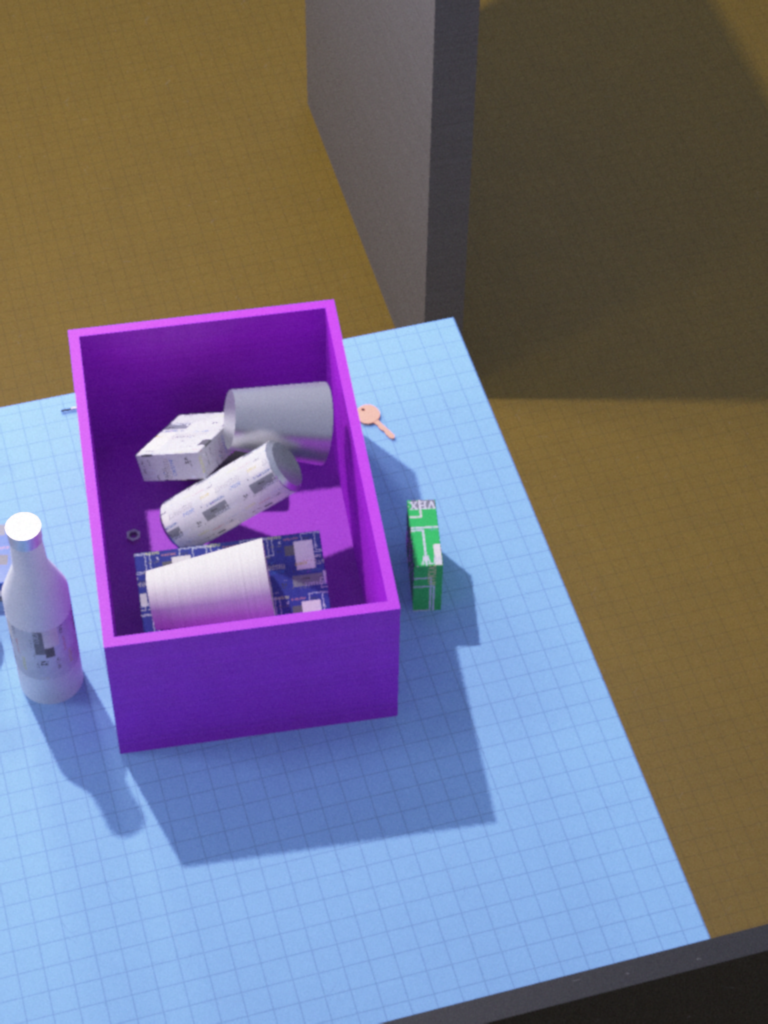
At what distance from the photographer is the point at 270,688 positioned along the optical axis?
202.5cm

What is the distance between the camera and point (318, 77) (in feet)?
12.514

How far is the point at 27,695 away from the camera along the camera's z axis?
6.899 ft

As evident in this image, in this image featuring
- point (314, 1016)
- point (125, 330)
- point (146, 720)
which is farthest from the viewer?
point (125, 330)

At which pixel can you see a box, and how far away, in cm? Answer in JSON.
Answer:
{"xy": [185, 449], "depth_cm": 210.4}

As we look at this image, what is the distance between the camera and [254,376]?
2249 millimetres

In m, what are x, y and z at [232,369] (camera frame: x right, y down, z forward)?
(-0.151, -0.142, 2.236)

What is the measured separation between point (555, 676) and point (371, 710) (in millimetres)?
182

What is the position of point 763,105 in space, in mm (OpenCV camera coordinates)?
(673, -721, 3977)

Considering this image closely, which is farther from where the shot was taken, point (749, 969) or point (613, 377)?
point (613, 377)

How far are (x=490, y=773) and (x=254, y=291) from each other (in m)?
1.757

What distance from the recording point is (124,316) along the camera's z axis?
364.1cm

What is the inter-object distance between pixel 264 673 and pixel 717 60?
7.776ft

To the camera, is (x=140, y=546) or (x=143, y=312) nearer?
(x=140, y=546)

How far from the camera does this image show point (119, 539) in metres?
2.219

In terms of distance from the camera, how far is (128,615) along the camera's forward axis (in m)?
2.161

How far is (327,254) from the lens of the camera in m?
3.734

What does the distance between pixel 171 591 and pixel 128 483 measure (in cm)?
27.4
